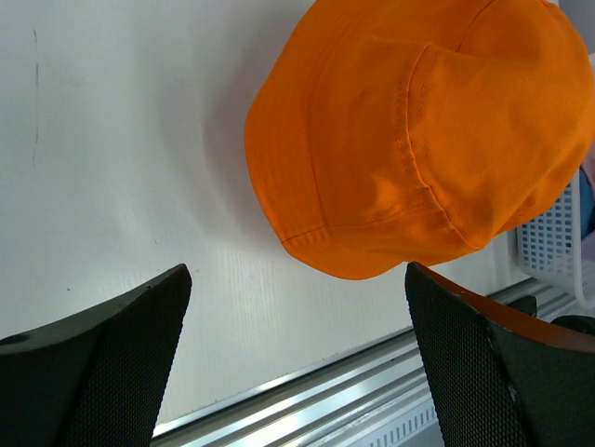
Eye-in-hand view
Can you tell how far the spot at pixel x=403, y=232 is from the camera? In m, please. approx. 0.215 m
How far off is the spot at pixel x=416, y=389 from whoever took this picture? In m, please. approx. 0.484 m
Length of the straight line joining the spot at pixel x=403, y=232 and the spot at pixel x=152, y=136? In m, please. approx. 0.220 m
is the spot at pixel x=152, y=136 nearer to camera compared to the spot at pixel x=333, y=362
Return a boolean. true
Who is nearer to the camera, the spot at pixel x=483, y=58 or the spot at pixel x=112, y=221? the spot at pixel x=483, y=58
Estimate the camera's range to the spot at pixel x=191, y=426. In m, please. approx. 0.335 m
